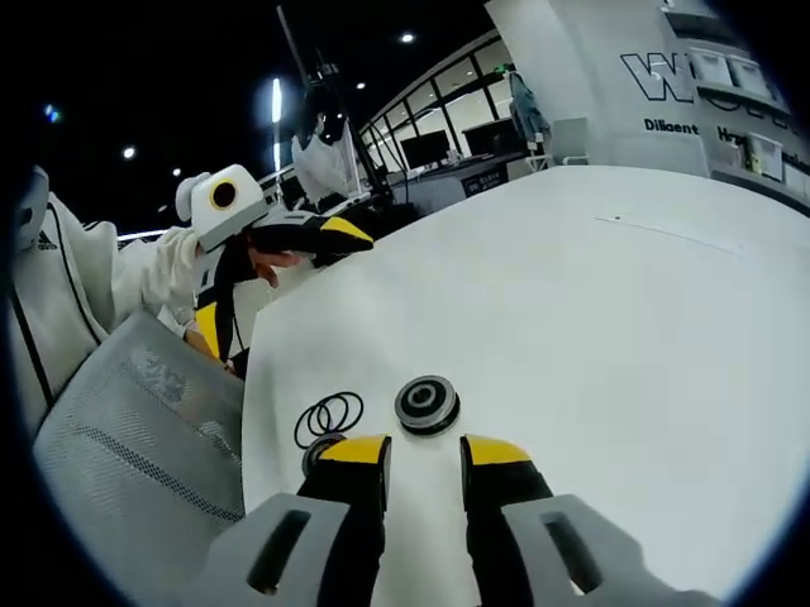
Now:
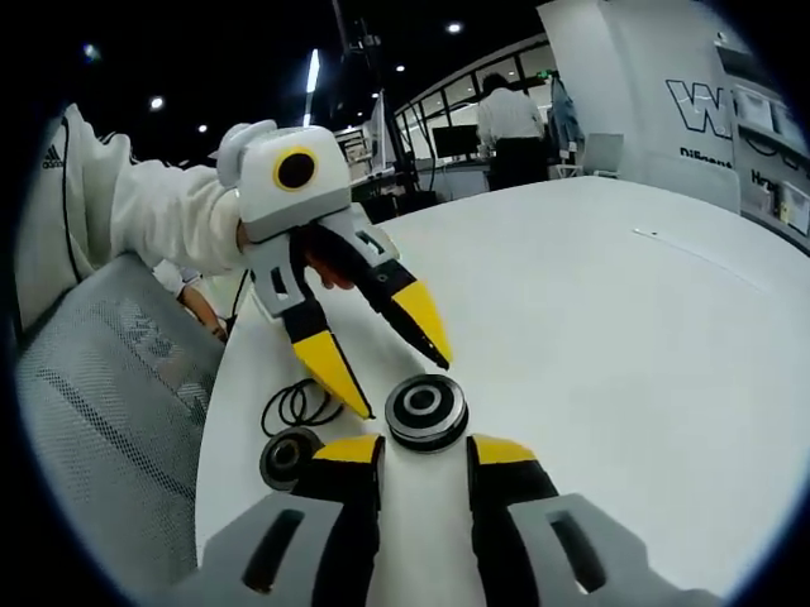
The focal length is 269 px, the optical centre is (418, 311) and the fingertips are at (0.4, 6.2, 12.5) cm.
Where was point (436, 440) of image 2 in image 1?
[436, 424]
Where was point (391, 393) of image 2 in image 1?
[398, 394]
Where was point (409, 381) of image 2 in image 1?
[411, 383]
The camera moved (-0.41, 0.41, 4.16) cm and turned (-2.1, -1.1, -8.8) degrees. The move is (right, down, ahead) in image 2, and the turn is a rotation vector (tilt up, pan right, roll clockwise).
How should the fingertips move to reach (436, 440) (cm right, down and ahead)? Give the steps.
Same point in image 1: (436, 424)
Lens distortion: small
With the camera's turn undone = (436, 424) rotated by (2.1, 1.1, 8.8) degrees = (424, 414)
Shift in y = 414 - 440 = -26 px
Pixels from centre = 414 - 311 = 103 px
Depth = (focal length * move down - pixels from centre * move ahead) / shift = (269 * 0.41 - 103 * 4.16) / (-26) = (110.29 - 428.48) / (-26) = -318.19 / (-26) = 12.2 cm
Right of the camera ~ 0.9 cm
Down from the camera ~ 6.4 cm
From the fingertips = (right, down, depth) - fingertips = (0.9, 6.4, 12.2) - (0.4, 6.2, 12.5) = (0.5, 0.2, -0.3) cm
Would closing now pinch that exact spot? yes
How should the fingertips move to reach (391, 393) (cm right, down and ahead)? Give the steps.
Same point in image 1: (398, 394)
Lens distortion: small
With the camera's turn undone = (398, 394) rotated by (2.1, 1.1, 8.8) degrees = (392, 380)
Shift in y = 380 - 393 = -13 px
Pixels from centre = 380 - 311 = 69 px
Depth = (focal length * move down - pixels from centre * move ahead) / shift = (269 * 0.41 - 69 * 4.16) / (-13) = (110.29 - 287.04) / (-13) = -176.75 / (-13) = 13.6 cm
Right of the camera ~ -1.4 cm
Down from the camera ~ 4.4 cm
From the fingertips = (right, down, depth) - fingertips = (-1.4, 4.4, 13.6) - (0.4, 6.2, 12.5) = (-1.8, -1.8, 1.1) cm
Would closing now pinch that exact spot? no
